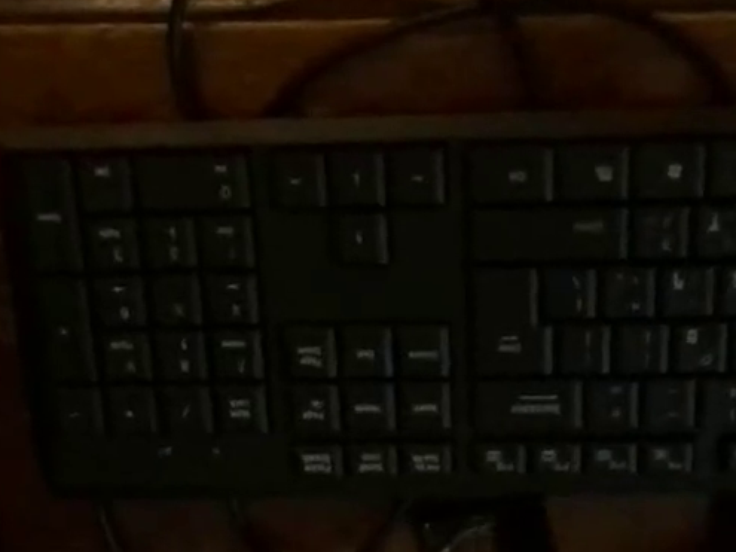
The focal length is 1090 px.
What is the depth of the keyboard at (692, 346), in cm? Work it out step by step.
Real size ~ 12.5 cm
Opposite edges: (689, 113), (695, 489)
Size in the image = sqrt((695 - 689)**2 + (489 - 113)**2) = 376 px
Distance = focal length * real size / size in the image = 1090 * 12.5 / 376 = 36.2 cm
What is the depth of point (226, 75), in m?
0.36
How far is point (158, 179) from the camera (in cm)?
35.1
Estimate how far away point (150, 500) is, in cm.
42.5
